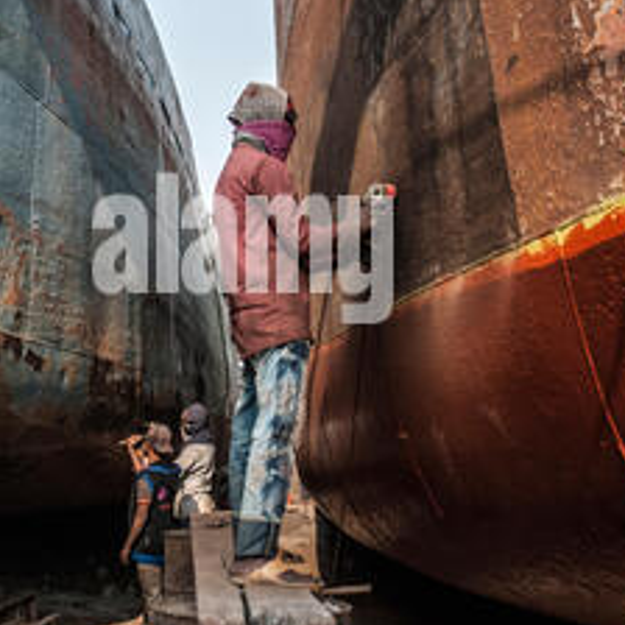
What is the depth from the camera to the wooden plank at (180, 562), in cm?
204.1
